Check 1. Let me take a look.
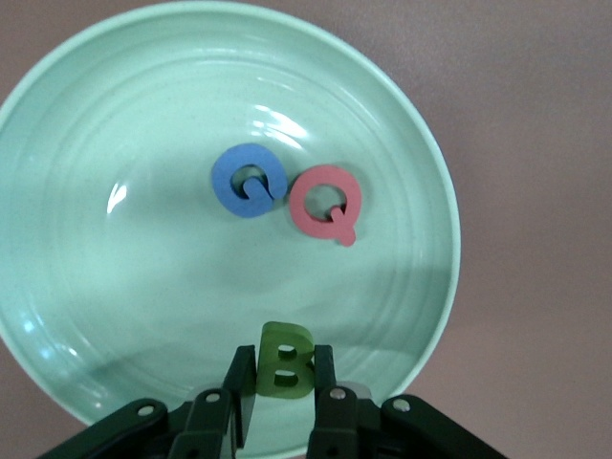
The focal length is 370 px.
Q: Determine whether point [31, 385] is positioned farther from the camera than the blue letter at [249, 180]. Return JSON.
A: {"value": true}
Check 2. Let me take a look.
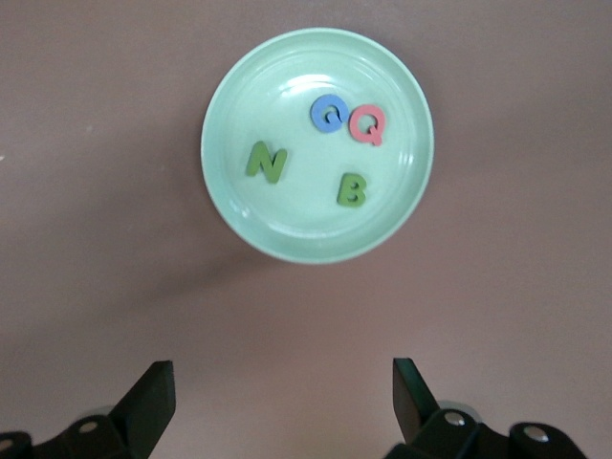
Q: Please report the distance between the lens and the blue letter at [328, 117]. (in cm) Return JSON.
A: {"value_cm": 31.8}
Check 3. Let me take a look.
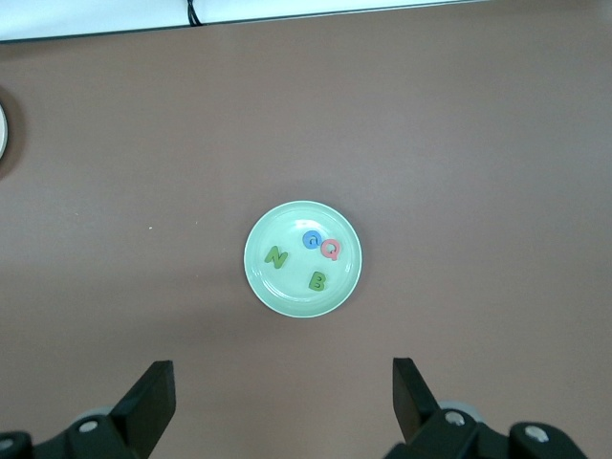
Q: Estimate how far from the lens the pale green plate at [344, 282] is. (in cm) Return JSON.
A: {"value_cm": 63.4}
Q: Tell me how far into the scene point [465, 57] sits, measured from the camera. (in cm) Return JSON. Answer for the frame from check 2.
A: {"value_cm": 31.6}
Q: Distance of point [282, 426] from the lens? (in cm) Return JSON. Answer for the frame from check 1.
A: {"value_cm": 17.8}
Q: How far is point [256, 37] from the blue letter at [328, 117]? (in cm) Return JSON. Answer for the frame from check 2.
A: {"value_cm": 8.6}
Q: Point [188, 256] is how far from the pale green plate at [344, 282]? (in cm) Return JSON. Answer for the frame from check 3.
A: {"value_cm": 27.5}
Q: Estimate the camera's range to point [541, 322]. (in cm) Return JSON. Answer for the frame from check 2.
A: {"value_cm": 42.8}
